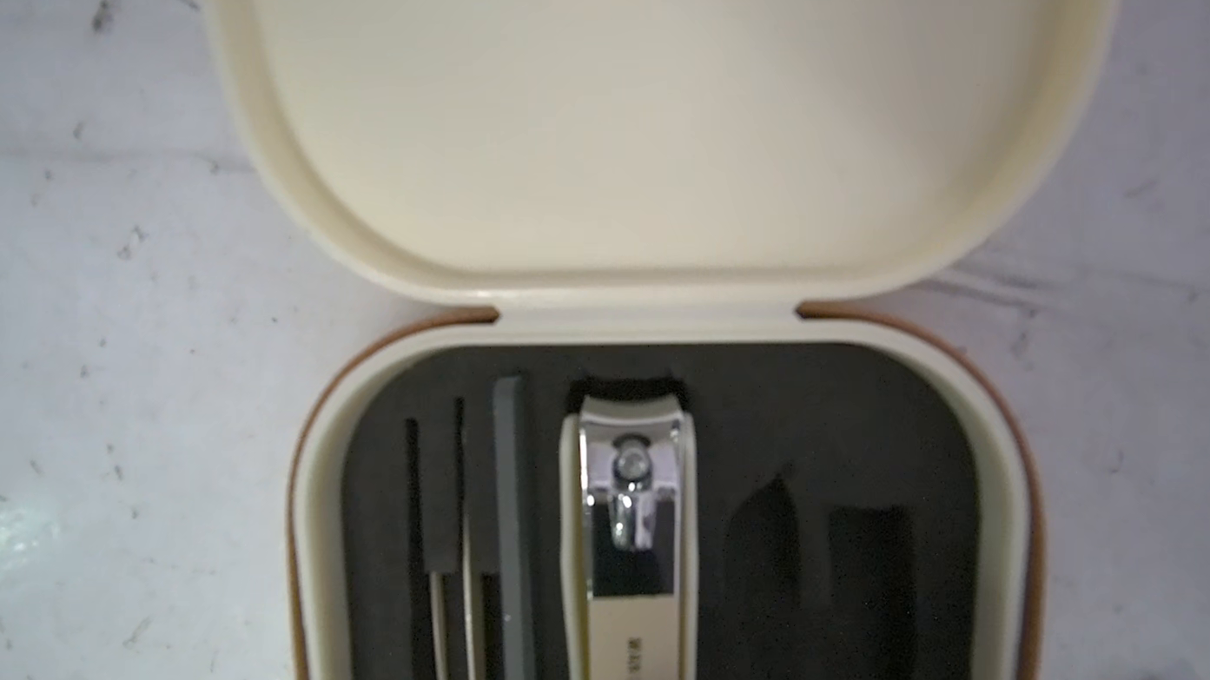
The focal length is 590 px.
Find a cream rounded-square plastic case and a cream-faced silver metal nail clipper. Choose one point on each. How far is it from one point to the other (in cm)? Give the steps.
Cream rounded-square plastic case: at (671, 123), depth ≈ 7.0 cm
Cream-faced silver metal nail clipper: at (624, 445), depth ≈ 8.2 cm
Gap across the image ≈ 3.7 cm
Depth gap = 8.2 − 7.0 = 1.2 cm
Total distance = √(gap across the image² + depth gap²) = √(3.7² + 1.2²) = 3.9 cm
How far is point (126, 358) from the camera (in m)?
0.107
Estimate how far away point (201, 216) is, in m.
0.102
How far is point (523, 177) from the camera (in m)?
0.075
